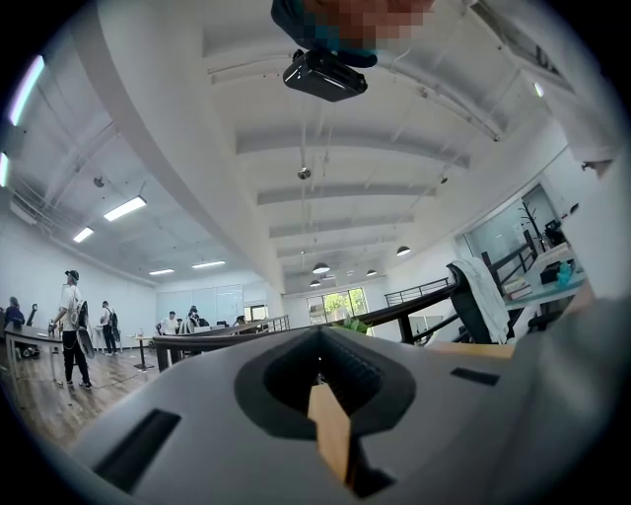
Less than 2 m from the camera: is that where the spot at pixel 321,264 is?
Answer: nope
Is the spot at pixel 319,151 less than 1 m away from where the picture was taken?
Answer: nope
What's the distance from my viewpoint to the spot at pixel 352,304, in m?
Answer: 5.79
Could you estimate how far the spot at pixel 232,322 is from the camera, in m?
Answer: 4.19
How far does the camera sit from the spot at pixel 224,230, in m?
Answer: 1.64
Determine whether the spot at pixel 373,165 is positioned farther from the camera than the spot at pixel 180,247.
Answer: nope
